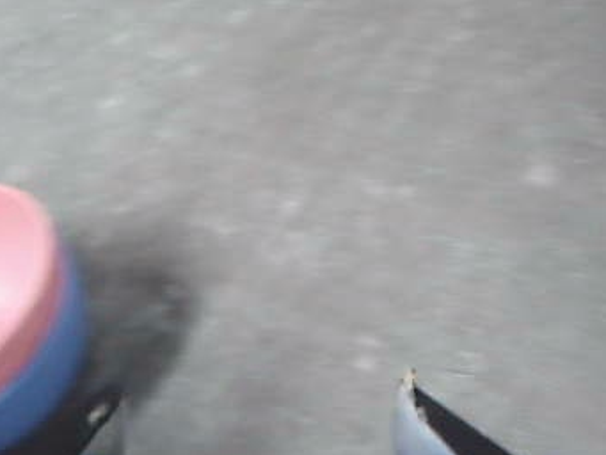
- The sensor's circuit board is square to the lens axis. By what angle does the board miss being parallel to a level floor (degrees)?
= 43
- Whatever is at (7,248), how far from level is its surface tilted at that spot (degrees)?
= 75
